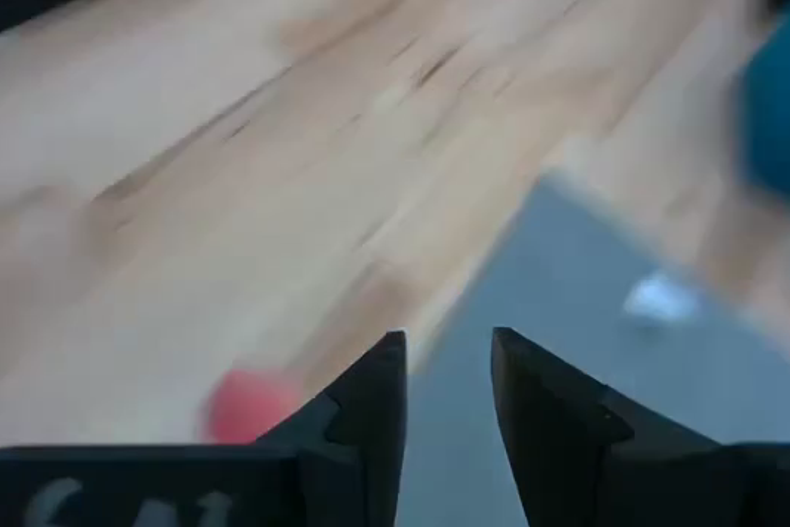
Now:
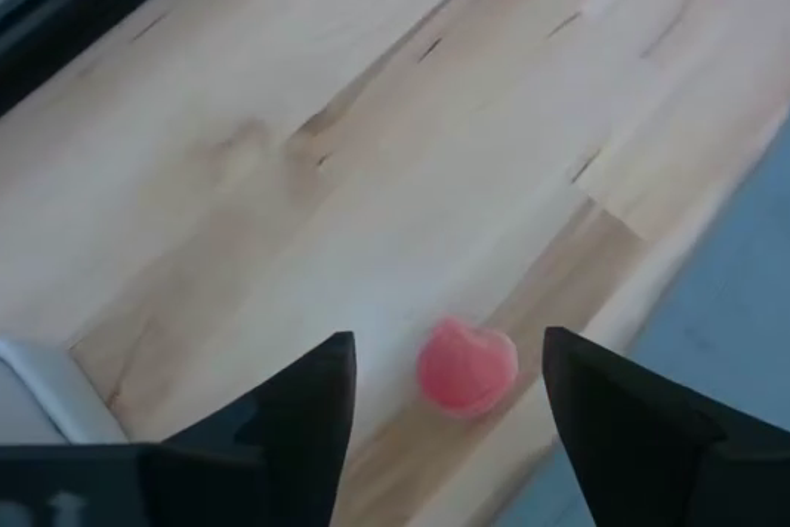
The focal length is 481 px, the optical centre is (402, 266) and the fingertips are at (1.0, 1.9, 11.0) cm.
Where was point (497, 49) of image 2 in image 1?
[297, 135]
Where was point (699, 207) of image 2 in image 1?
[461, 271]
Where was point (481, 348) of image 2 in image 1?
[268, 397]
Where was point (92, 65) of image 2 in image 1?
out of view
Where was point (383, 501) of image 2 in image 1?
out of view
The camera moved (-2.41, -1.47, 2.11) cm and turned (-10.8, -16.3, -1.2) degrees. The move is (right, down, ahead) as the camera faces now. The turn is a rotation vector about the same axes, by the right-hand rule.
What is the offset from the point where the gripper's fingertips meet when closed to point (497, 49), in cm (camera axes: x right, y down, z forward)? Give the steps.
Match in image 1: (297, 135)
Lens distortion: small
Without the rotation = (297, 135) rotated by (10.8, 16.3, 1.2) degrees = (437, 34)
Parallax in x = 437 - 497 = -60 px
Pixels from centre = 437 - 402 = 35 px
Depth = (focal length * move right - pixels from centre * move ahead) / parallax = (481 * (-2.41) - 35 * 2.11) / (-60) = (-1159.21 - 73.85) / (-60) = -1233.06 / (-60) = 20.6 cm
Right of the camera = (x - centre x) * depth / focal length = (497 - 402) * 20.6 / 481 = 4.1 cm
Down from the camera = (y - centre y) * depth / focal length = (49 - 266) * 20.6 / 481 = -9.3 cm
Offset = (right, down, depth) - fingertips = (4.1, -9.3, 20.6) - (1.0, 1.9, 11.0) = (3.1, -11.2, 9.6) cm
Between the fingers? no
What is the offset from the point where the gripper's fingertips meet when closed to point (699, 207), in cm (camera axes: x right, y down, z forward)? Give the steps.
Match in image 1: (461, 271)
Lens distortion: small
Without the rotation = (461, 271) rotated by (10.8, 16.3, 1.2) degrees = (613, 178)
Parallax in x = 613 - 699 = -86 px
Pixels from centre = 613 - 402 = 211 px
Depth = (focal length * move right - pixels from centre * move ahead) / parallax = (481 * (-2.41) - 211 * 2.11) / (-86) = (-1159.21 - 445.21) / (-86) = -1604.42 / (-86) = 18.7 cm
Right of the camera = (x - centre x) * depth / focal length = (699 - 402) * 18.7 / 481 = 11.5 cm
Down from the camera = (y - centre y) * depth / focal length = (207 - 266) * 18.7 / 481 = -2.3 cm
Offset = (right, down, depth) - fingertips = (11.5, -2.3, 18.7) - (1.0, 1.9, 11.0) = (10.5, -4.2, 7.7) cm
Between the fingers? no
